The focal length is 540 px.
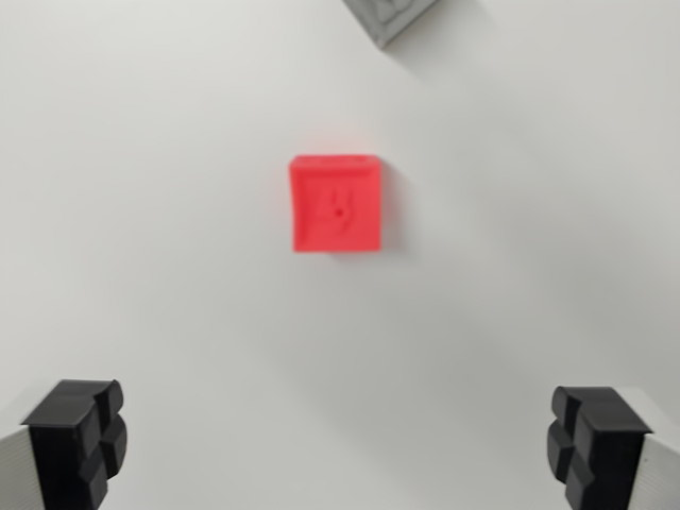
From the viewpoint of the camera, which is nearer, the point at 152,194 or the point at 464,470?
the point at 152,194

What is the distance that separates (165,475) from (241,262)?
0.618 ft

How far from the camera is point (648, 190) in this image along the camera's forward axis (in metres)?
0.369

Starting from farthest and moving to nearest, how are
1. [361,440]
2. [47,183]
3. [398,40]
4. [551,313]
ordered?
1. [361,440]
2. [551,313]
3. [47,183]
4. [398,40]

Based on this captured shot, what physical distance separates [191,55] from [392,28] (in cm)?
13.3

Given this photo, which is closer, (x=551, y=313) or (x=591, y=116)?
(x=591, y=116)

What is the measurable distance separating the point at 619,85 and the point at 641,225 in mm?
97

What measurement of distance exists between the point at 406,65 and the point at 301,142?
0.084 m

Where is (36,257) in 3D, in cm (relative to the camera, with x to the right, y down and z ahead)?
(-21.8, 0.1, 37.9)

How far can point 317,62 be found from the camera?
344 mm

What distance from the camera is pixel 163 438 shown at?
0.420 m

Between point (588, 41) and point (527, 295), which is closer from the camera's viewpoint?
point (588, 41)

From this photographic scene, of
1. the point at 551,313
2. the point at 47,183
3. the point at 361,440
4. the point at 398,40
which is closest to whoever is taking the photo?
the point at 398,40

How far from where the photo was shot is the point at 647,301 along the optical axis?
1.282 feet

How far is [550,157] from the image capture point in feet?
1.187

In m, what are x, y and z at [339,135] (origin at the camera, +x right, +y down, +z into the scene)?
(-0.006, -0.081, 0.357)

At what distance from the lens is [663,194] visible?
0.370m

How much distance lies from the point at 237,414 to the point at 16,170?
0.231 metres

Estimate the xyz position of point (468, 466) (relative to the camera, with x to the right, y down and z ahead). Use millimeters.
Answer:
(95, 167, 429)

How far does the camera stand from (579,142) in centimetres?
35.9

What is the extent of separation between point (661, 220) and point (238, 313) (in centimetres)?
30.4

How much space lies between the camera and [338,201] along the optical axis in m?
0.321

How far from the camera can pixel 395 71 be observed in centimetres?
34.6
